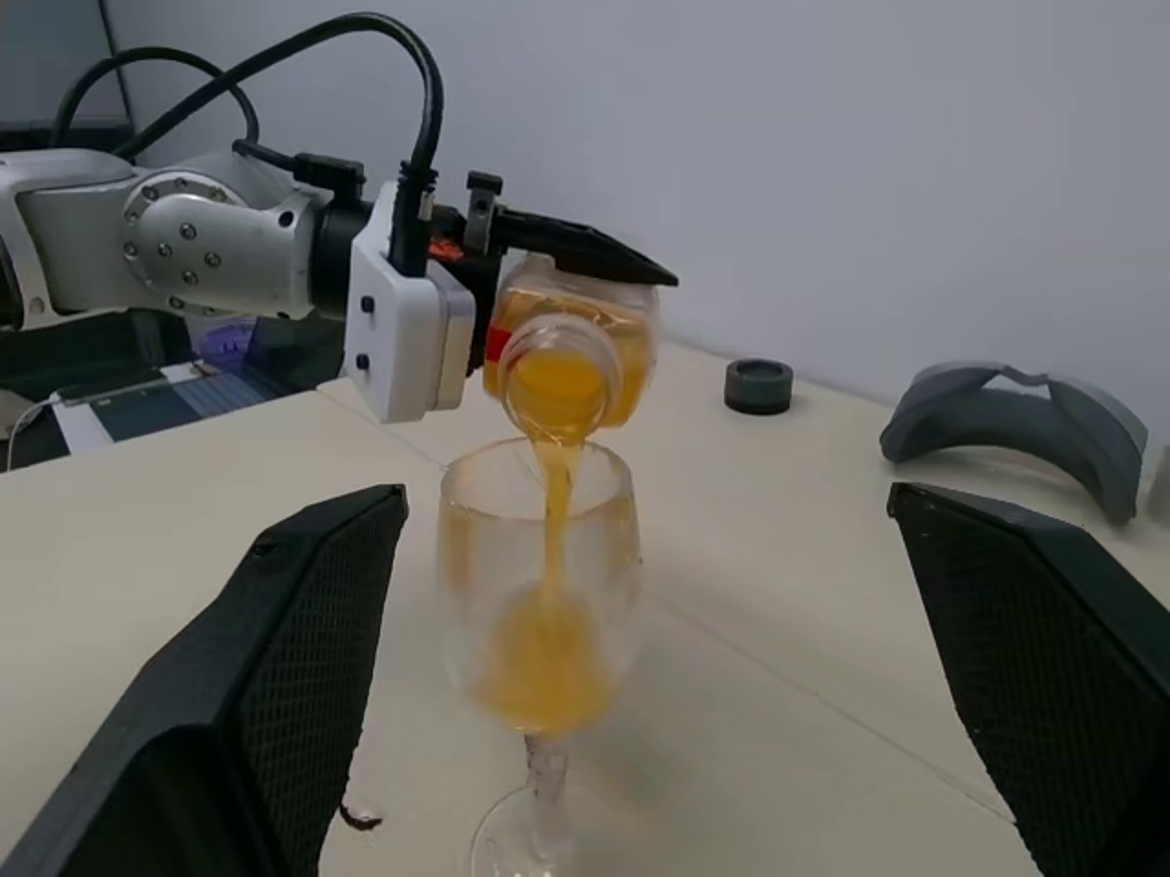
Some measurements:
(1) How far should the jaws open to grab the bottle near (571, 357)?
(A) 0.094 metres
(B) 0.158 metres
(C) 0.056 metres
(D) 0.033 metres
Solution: (C)
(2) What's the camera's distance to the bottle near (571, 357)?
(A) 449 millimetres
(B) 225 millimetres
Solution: (B)
